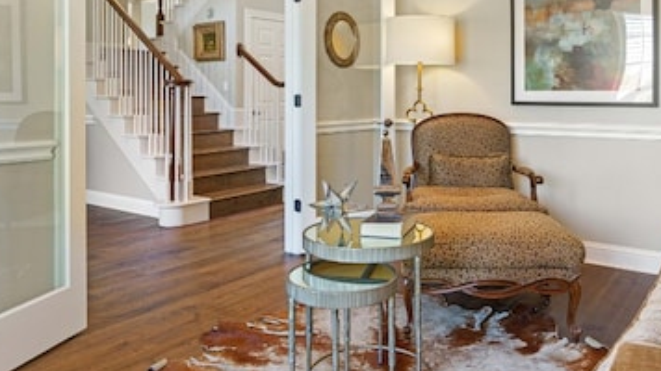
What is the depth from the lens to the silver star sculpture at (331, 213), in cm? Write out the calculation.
Edges: (330, 184), (328, 243)
True size across the view ≈ 20.6 cm
Size in the image = √((330 - 328)² + (243 - 184)²) = 59 px
Focal length ≈ 580 px
Distance = focal length · true size / size in the image = 580 · 20.6 / 59 = 202.5 cm
